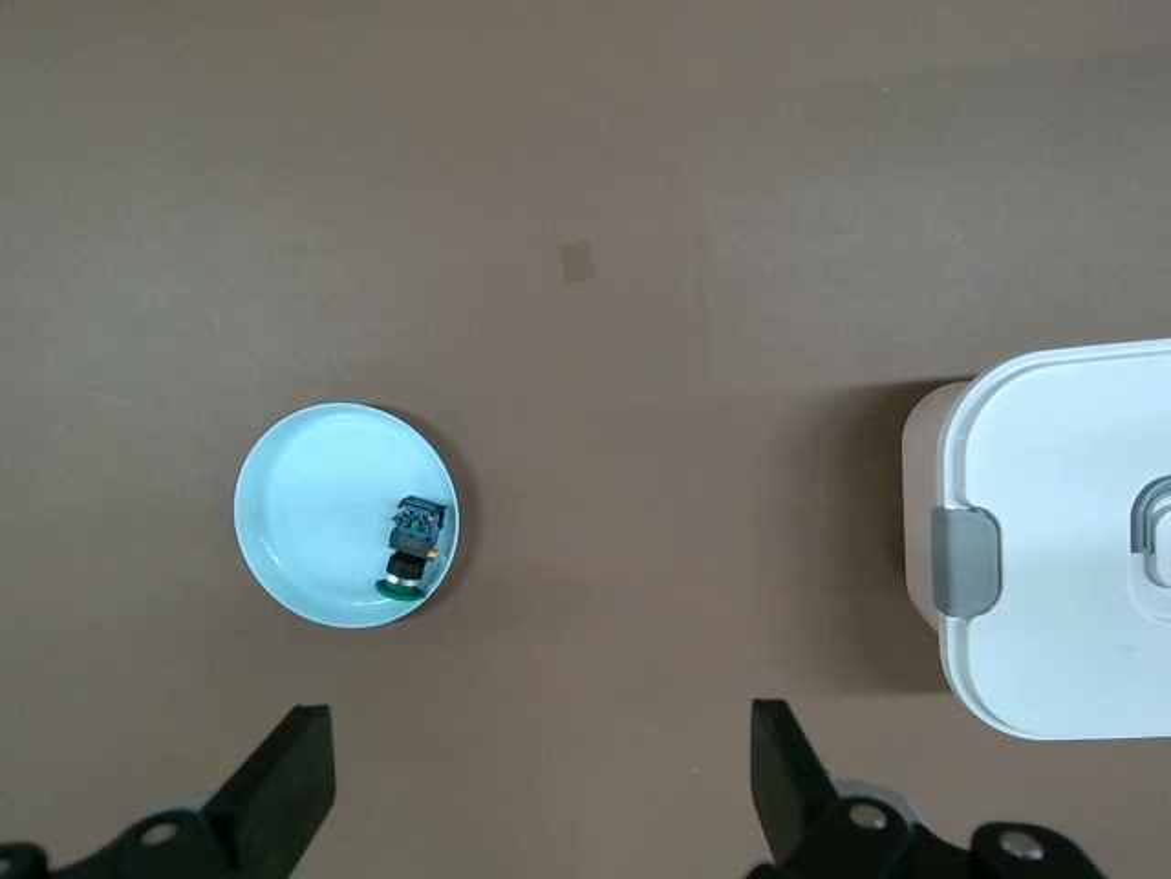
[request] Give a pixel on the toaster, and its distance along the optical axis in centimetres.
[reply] I don't see any toaster in this image.
